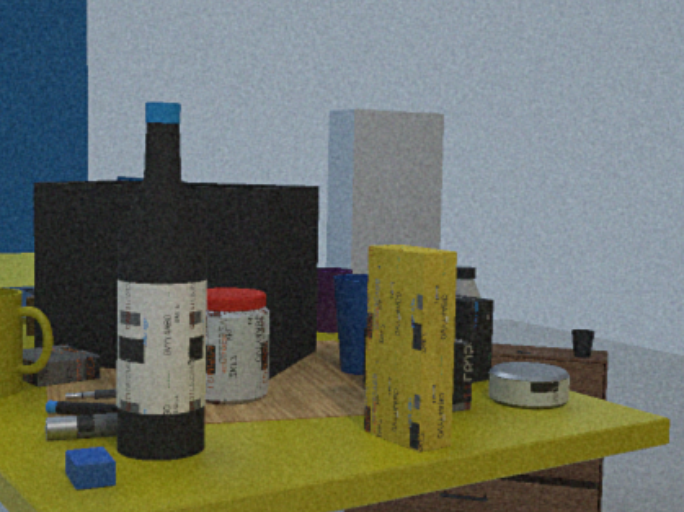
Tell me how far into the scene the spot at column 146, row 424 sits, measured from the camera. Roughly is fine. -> Approx. 0.85 m.
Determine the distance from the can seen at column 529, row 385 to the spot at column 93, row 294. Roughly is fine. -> Approx. 0.52 m.
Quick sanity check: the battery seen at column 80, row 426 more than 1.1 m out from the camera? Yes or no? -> No.
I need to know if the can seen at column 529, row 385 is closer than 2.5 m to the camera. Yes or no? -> Yes.
